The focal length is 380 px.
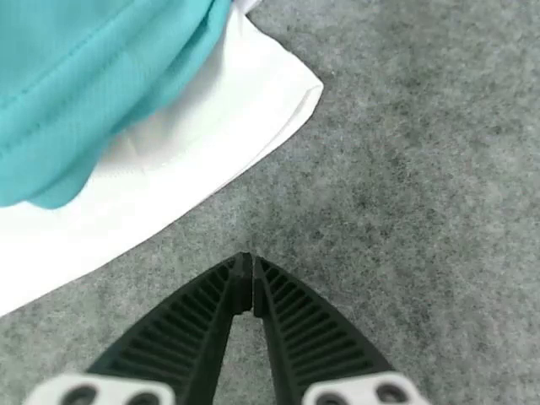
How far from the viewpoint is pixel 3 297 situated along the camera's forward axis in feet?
0.456

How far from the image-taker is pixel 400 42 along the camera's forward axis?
145 mm

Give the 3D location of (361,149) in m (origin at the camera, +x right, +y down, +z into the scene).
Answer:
(0.031, -0.020, 0.141)

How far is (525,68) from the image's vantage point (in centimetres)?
14.2

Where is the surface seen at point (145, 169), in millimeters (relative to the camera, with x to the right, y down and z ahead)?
(-50, -13, 142)

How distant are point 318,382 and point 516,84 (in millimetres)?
132

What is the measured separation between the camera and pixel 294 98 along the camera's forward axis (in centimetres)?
14.3

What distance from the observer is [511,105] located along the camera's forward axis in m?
0.141

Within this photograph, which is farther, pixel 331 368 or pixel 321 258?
pixel 321 258

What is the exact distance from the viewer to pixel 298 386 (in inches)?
2.88

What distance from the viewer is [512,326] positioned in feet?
0.436

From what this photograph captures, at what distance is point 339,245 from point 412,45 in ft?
0.263

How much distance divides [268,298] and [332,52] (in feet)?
0.314

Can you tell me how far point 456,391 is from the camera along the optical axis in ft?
0.431

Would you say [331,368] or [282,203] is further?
[282,203]

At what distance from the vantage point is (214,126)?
143 millimetres

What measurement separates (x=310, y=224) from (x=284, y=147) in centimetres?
3.0

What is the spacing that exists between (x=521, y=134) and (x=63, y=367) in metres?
0.185

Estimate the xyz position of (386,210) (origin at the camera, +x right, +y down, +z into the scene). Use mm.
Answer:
(39, 3, 138)
